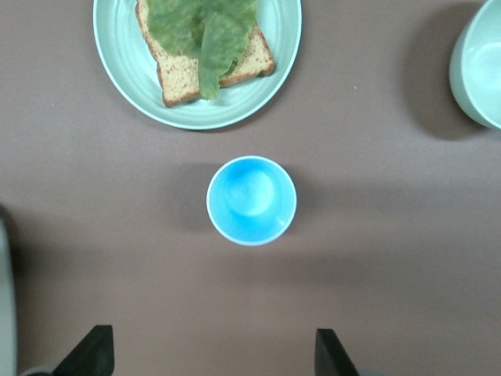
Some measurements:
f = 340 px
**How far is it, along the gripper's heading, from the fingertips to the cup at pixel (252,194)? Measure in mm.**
217 mm

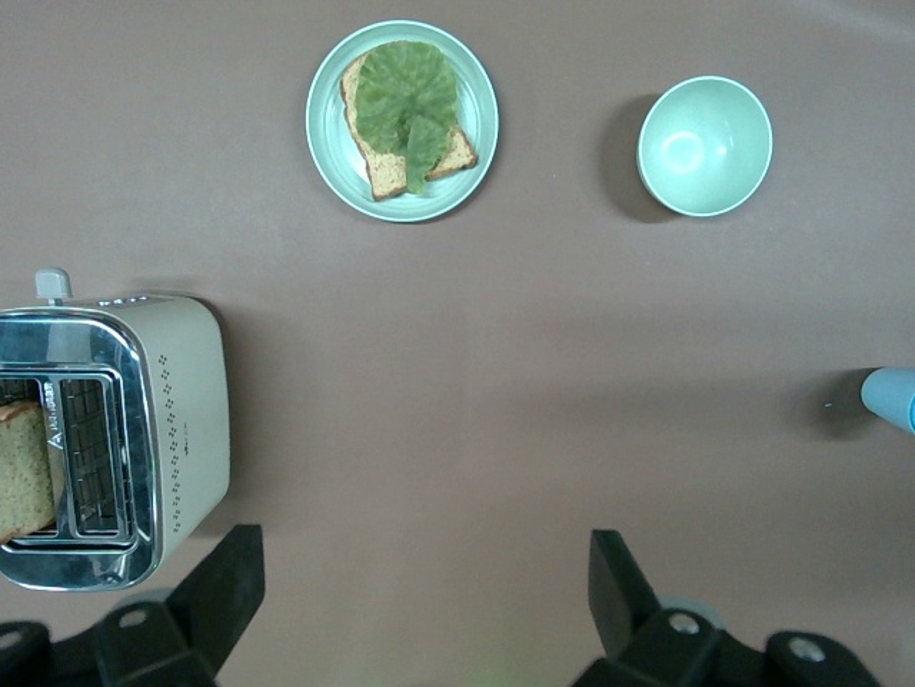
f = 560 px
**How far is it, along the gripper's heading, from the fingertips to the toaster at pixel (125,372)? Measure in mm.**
289 mm

